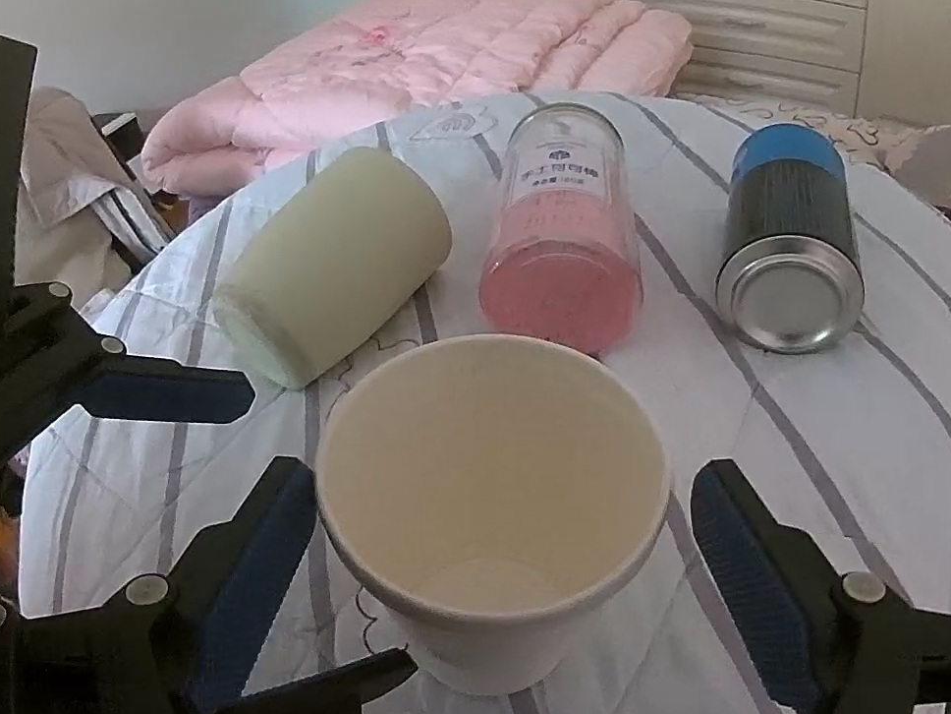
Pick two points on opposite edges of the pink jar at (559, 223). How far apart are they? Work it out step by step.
Physical span ≈ 5.7 cm
Edges: (500, 211), (635, 239)
Apparent span = √((635 − 500)² + (239 − 211)²) = 138 px
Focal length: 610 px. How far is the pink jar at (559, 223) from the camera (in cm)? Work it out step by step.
Distance = focal length × physical span / apparent span = 610 × 5.7 / 138 = 25.2 cm
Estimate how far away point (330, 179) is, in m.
0.27
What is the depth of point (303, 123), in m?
0.99
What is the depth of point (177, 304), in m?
0.33
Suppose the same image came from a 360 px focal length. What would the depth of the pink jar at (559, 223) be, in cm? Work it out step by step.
Distance = focal length × physical span / apparent span = 360 × 5.7 / 138 = 14.9 cm
